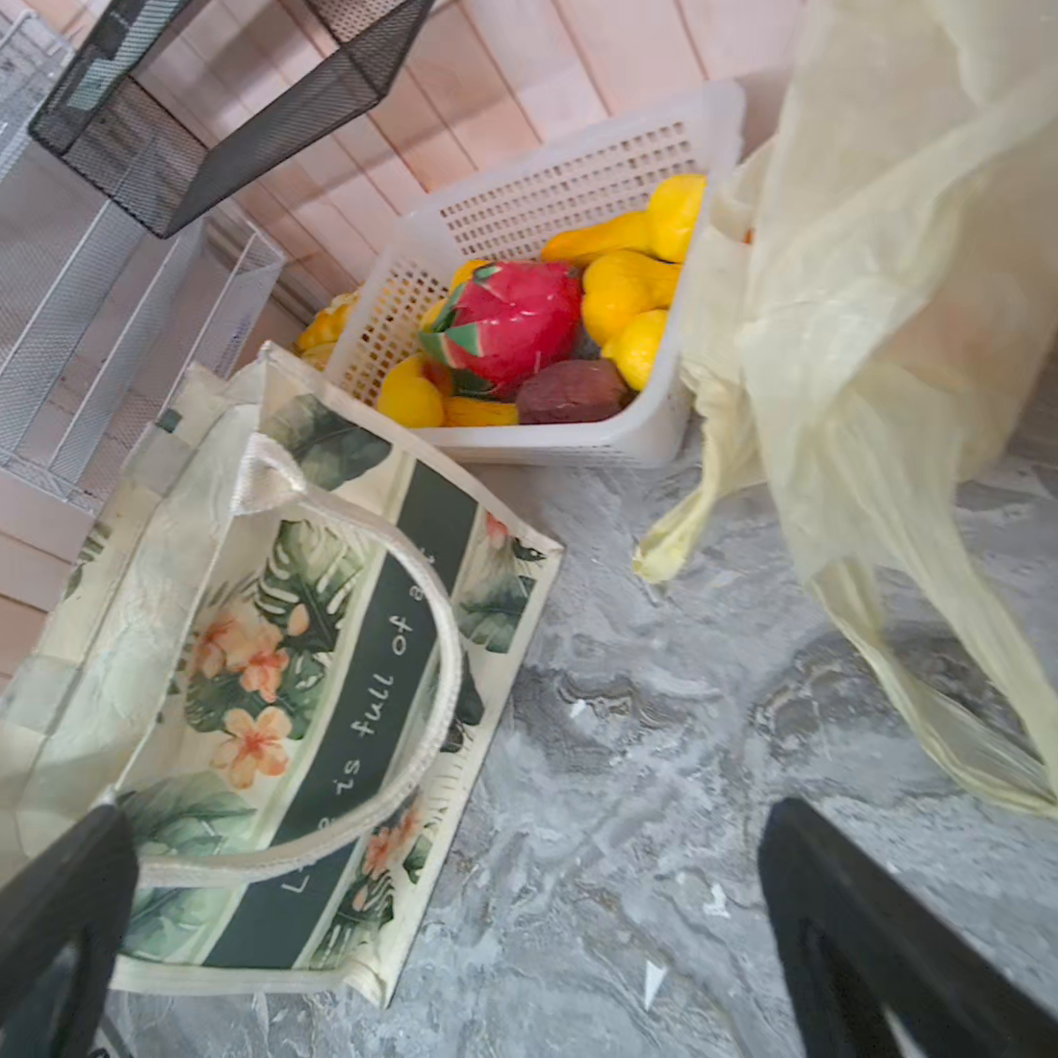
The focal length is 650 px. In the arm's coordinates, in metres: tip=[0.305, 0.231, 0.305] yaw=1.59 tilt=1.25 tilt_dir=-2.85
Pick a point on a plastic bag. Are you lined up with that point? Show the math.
Plastic bag: pixel (1002, 25)
Where the gripper would land if lowered vertically: (880, 961)
Gap right in the picture ≈ 0.166 m
Gap up in the picture ≈ 0.223 m
Picture right, in the arm's axes = (cos(yaw), sin(yaw)) = (cos(1.59), sin(1.59)) = (-0.019, 1.000)
Picture up, in the arm's axes = (-sin(yaw), cos(yaw)) = (-1.000, -0.019)
Move = gap right × picture right + gap up × picture up = 0.166 × (-0.019, 1.000) + 0.223 × (-1.000, -0.019) = (-0.226, 0.162) m
New position = tip + move = (0.305, 0.231) + (-0.226, 0.162) = (0.079, 0.393) m
Length of the move = √((-0.226)² + 0.162²) = 0.278 m
Lined up (within 0.02 m)? 0.278 ≥ 0.02, so no
